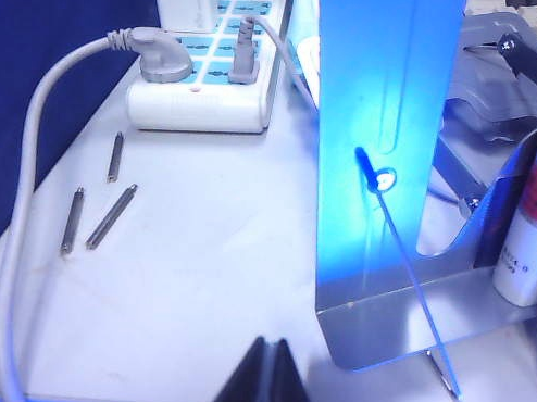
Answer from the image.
Question: how far do I still have to push forward to be even with the power strip at column 208, row 66
Answer: 29.8 cm

Question: Tell me which way, left or right, the TCP should go for the power strip at column 208, row 66.
Answer: left

